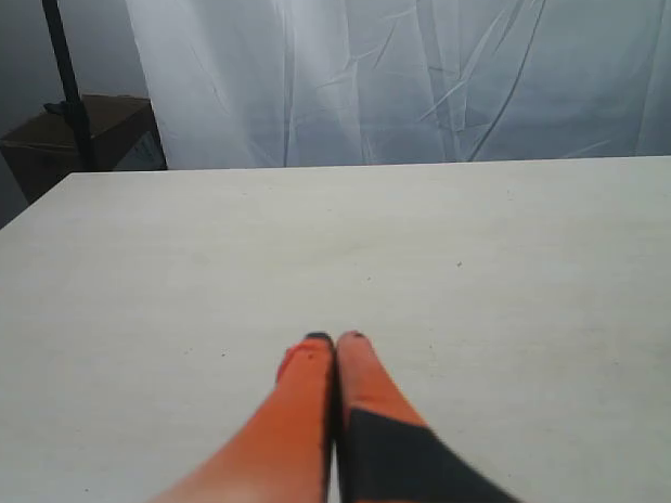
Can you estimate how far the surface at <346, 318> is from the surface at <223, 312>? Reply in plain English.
Approximately 104 millimetres.
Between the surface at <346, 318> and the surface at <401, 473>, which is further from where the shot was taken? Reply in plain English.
That would be the surface at <346, 318>.
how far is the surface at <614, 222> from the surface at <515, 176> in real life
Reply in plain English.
roughly 138 millimetres
